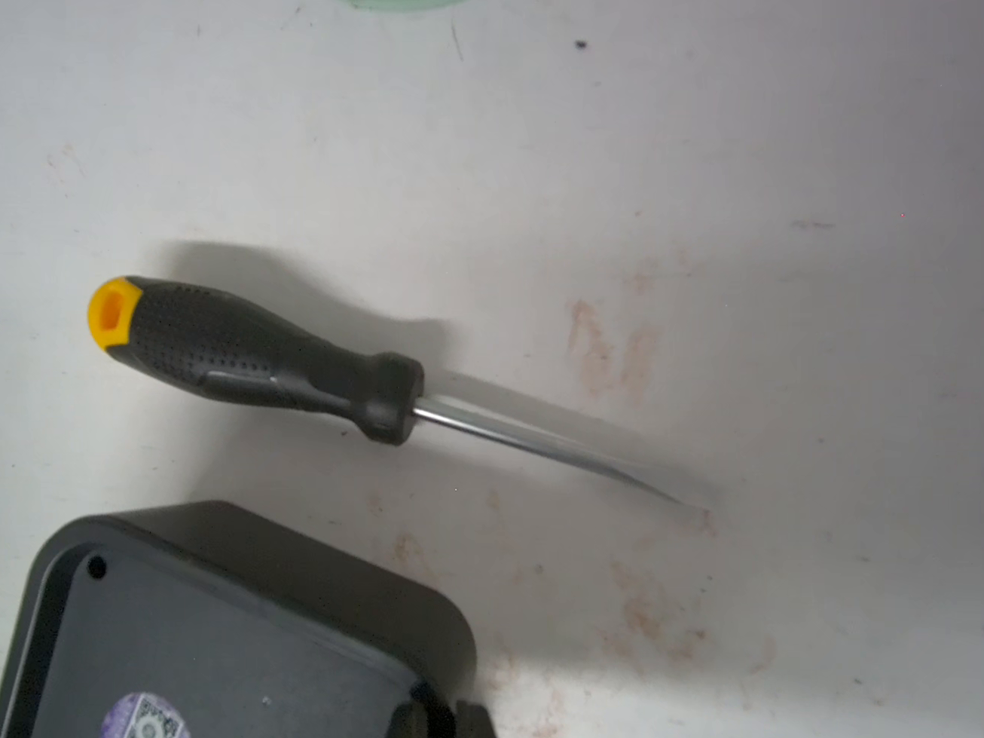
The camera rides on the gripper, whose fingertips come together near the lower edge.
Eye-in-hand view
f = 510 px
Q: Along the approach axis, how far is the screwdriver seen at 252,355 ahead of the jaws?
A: 5.1 cm
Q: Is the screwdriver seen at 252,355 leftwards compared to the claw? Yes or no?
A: yes
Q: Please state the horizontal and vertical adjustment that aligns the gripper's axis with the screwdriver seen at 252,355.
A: left by 4.2 cm and up by 5.2 cm
